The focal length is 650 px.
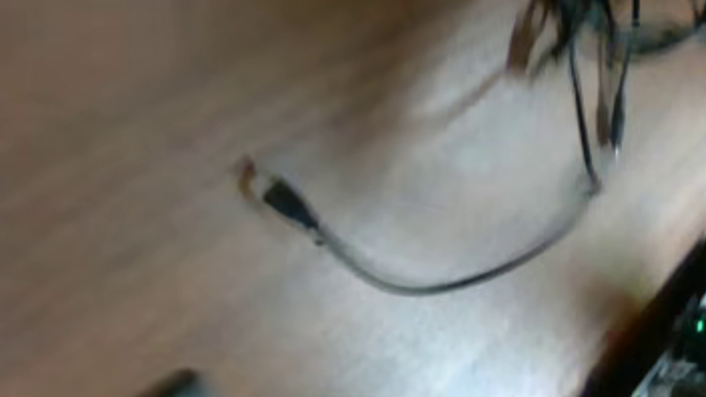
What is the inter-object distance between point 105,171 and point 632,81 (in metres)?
0.315

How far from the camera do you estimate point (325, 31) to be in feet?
0.773

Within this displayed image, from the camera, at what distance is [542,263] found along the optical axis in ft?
1.246

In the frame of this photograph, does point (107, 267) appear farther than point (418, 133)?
No

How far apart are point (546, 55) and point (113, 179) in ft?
0.712

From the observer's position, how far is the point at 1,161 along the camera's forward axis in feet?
0.611

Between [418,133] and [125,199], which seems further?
[418,133]

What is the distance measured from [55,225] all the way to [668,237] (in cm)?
45.4

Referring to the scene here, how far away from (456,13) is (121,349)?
0.594ft

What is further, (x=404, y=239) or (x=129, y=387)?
(x=404, y=239)

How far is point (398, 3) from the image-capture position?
0.827 feet

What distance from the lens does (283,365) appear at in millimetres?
272

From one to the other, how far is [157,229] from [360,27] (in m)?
0.101

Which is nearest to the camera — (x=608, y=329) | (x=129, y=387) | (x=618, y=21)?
(x=129, y=387)

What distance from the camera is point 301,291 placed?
0.267 metres

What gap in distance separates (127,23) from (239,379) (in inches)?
5.42

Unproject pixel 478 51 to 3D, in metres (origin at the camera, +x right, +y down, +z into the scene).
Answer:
(0.057, -0.067, 0.290)

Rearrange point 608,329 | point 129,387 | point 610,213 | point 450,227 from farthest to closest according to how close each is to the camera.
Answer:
1. point 608,329
2. point 610,213
3. point 450,227
4. point 129,387

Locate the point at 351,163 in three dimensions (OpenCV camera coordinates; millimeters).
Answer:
(1, -14, 262)

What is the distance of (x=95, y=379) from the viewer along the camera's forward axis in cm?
22.2

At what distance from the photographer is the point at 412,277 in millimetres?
307

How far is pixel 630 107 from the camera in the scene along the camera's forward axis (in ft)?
1.294

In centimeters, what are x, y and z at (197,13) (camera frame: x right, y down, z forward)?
(-4.6, -5.7, 20.6)
